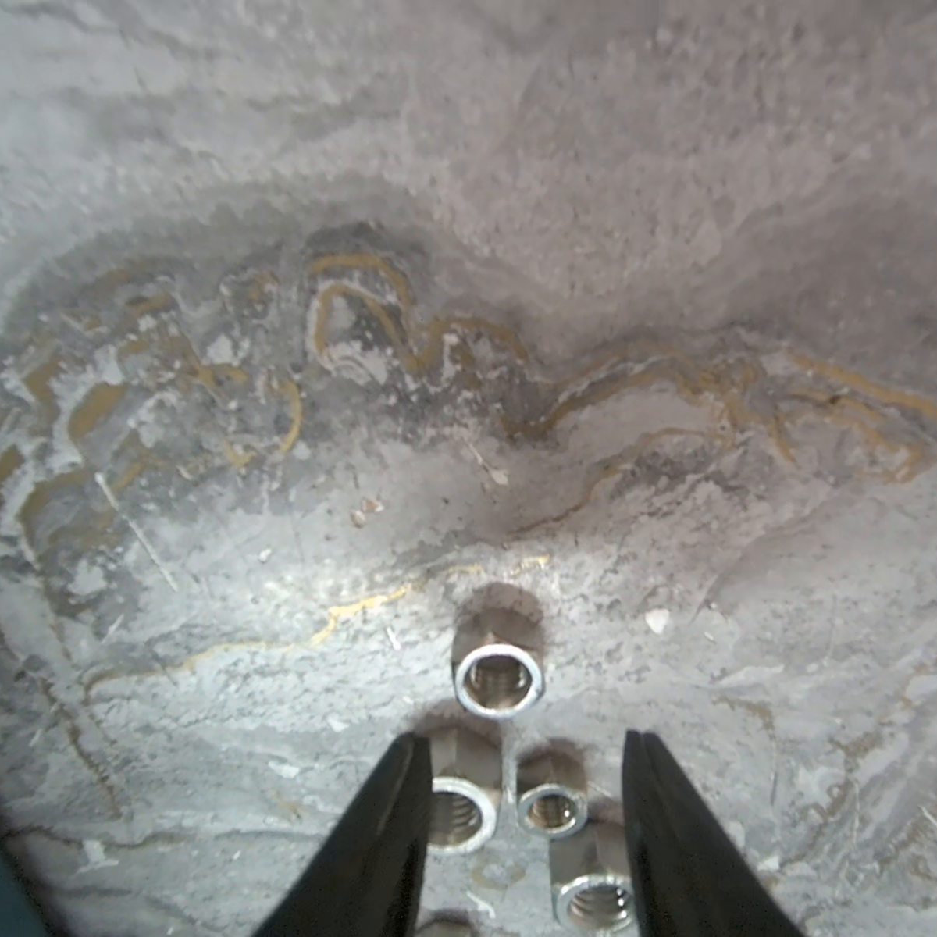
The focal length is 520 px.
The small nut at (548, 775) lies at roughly 12cm from the camera.
